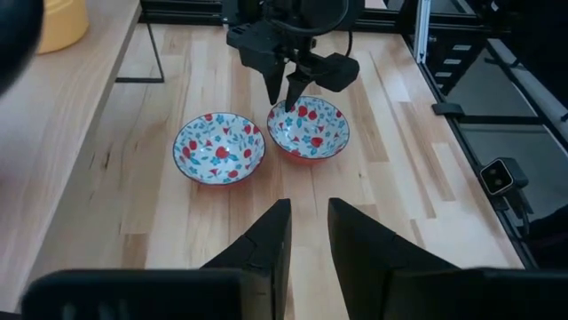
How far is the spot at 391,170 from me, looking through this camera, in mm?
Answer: 457
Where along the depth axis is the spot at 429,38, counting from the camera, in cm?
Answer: 70.2
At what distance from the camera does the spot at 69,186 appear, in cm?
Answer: 23.8
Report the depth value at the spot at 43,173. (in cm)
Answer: 23.6
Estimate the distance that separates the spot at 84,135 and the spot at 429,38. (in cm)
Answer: 74.9
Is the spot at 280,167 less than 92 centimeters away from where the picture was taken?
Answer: Yes
